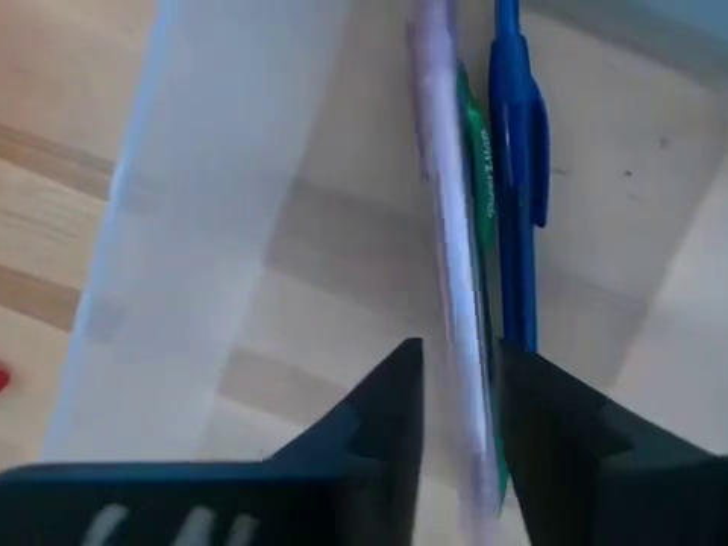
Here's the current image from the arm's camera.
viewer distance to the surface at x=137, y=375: 162 mm
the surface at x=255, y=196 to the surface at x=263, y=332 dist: 41 mm
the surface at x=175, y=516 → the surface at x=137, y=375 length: 137 mm
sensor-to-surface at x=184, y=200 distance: 150 mm
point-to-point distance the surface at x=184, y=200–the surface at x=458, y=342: 89 mm
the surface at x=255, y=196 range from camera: 146 mm
